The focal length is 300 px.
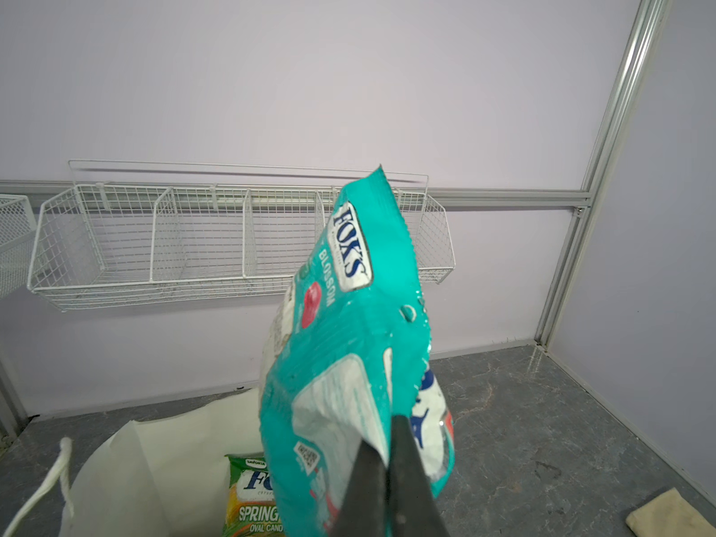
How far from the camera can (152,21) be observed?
1.367ft

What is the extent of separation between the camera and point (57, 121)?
0.442m

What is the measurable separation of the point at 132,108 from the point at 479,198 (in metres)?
0.602

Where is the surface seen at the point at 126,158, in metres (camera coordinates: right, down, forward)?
(-0.339, -0.153, 0.475)

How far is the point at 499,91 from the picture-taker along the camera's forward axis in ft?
1.831

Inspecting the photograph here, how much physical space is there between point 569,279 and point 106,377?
107.1 cm

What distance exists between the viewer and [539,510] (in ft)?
1.493

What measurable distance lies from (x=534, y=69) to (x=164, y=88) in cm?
63.7

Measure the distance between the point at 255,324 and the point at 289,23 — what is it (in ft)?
1.647

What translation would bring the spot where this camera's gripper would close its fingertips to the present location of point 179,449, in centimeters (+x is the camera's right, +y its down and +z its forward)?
(-17.5, 11.1, 21.1)

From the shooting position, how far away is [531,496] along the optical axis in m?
0.472

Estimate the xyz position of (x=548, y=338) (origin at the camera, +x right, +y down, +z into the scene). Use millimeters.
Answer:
(561, 191, 846)

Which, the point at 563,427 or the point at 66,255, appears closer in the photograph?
the point at 66,255

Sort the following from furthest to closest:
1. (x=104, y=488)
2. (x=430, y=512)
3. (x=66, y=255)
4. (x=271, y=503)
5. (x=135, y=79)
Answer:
(x=66, y=255)
(x=135, y=79)
(x=271, y=503)
(x=104, y=488)
(x=430, y=512)

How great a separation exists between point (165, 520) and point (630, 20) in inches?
41.87

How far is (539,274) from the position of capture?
78.0 centimetres

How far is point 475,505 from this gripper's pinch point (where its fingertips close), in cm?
50.5

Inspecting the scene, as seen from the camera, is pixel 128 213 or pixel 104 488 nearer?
pixel 104 488

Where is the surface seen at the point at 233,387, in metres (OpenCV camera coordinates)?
(-0.261, 0.236, 0.670)

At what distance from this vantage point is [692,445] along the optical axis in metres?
0.543

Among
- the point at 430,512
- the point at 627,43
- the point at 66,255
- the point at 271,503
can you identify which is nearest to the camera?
the point at 430,512

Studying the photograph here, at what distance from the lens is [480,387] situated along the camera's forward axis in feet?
2.217

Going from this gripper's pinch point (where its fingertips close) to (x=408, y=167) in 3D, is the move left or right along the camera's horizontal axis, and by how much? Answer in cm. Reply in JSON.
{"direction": "right", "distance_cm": 9.4}

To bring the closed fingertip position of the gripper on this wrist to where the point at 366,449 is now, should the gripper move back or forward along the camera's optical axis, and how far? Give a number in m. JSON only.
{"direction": "back", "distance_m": 0.017}

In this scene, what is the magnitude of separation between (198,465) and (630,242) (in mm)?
863

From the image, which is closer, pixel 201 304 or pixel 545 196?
pixel 201 304

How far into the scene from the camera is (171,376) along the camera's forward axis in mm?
650
